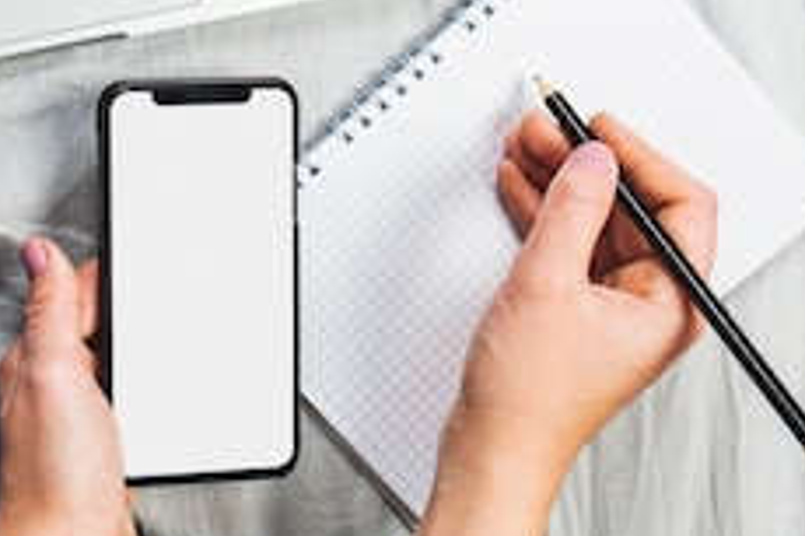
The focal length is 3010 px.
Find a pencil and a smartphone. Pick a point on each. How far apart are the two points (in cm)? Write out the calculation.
Pencil: at (694, 285), depth ≈ 104.1 cm
Smartphone: at (201, 275), depth ≈ 107.8 cm
Difference in the image plane ≈ 17.0 cm
Depth difference = 107.8 - 104.1 = 3.7 cm
Distance = √(difference in the image plane² + depth difference²) = √(17.0² + 3.7²) = 17.4 cm
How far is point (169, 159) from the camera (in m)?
1.075
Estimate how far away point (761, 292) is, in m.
1.108
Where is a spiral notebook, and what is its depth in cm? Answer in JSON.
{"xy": [449, 145], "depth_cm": 108.9}
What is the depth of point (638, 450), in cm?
111.4
